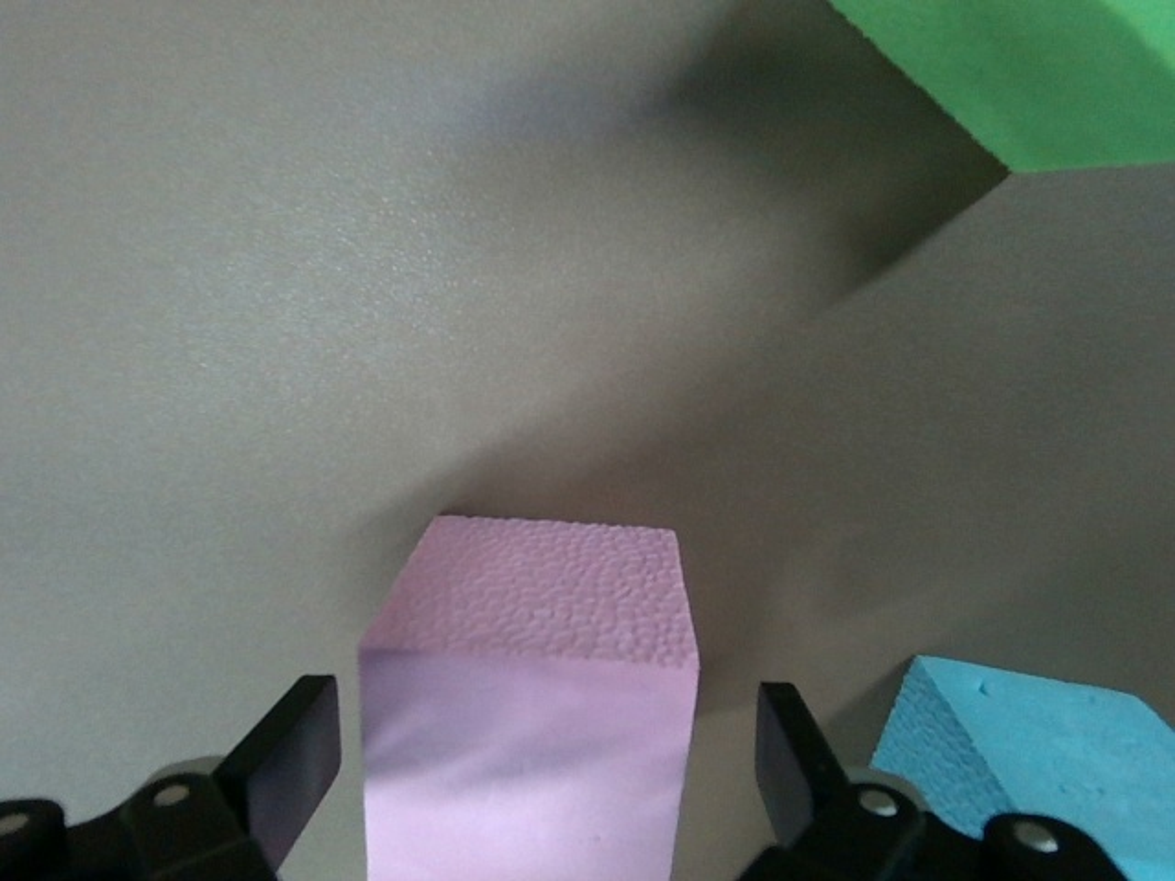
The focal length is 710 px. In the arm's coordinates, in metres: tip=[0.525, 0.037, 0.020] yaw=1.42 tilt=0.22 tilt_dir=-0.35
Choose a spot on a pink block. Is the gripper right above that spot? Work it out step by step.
Pink block: at (533, 718)
Spot straight below the gripper: (548, 717)
Error right in the picture ≈ 0.000 m
Error up in the picture ≈ 0.024 m
Picture right, in the arm's axes = (cos(yaw), sin(yaw)) = (cos(1.42), sin(1.42)) = (0.150, 0.989)
Picture up, in the arm's axes = (-sin(yaw), cos(yaw)) = (-0.989, 0.150)
Move = error right * picture right + error up * picture up = 0.000 * (0.150, 0.989) + 0.024 * (-0.989, 0.150) = (-0.024, 0.004) m
Target = tip + move = (0.525, 0.037) + (-0.024, 0.004) = (0.501, 0.041) m
Length of the move = sqrt((-0.024)^2 + 0.004^2) = 0.024 m
Lined up (within 0.02 m)? 0.024 >= 0.02, so no
